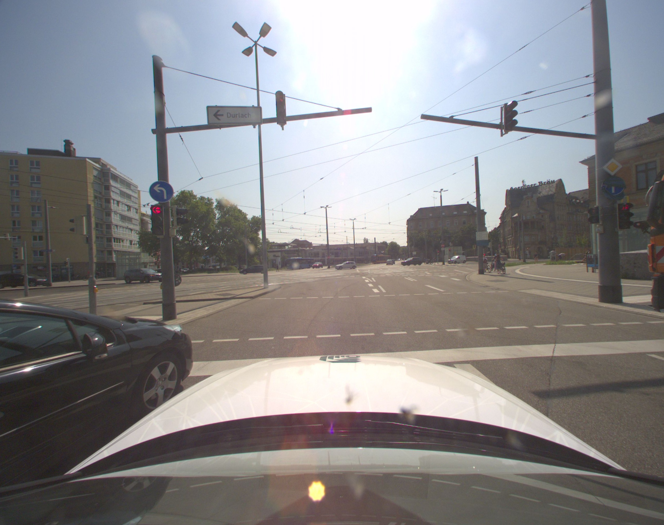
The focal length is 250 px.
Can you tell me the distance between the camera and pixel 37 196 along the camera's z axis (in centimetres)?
4554

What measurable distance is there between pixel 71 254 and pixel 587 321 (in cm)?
6891

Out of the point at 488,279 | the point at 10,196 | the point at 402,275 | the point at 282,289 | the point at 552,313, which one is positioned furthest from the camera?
the point at 10,196

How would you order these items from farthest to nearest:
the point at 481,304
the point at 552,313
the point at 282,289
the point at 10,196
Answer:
the point at 10,196, the point at 282,289, the point at 481,304, the point at 552,313

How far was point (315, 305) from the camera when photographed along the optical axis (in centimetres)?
898

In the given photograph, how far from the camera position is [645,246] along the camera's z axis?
435cm

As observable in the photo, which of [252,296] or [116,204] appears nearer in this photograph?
[252,296]

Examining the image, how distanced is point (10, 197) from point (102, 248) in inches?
586

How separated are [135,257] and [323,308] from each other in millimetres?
44641

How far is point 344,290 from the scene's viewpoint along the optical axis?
13821 mm

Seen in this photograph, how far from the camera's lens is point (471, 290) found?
12327 millimetres

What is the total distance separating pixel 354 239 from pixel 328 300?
67.9 m

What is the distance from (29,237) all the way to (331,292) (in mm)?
64028

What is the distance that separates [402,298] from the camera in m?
10.3

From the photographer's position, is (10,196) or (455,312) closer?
(455,312)

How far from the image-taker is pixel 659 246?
4.18 meters

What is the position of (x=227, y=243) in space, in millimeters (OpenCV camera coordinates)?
(-27970, -4327, 63769)

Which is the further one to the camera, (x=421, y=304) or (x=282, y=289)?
(x=282, y=289)

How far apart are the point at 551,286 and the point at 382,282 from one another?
29.8 feet

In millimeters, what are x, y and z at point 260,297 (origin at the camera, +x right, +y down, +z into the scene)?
(-3487, 1635, 11408)

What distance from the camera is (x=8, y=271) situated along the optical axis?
145ft

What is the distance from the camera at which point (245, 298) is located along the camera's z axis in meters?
10.9

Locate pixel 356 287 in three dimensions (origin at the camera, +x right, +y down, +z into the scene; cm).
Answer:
(119, 158, 1495)
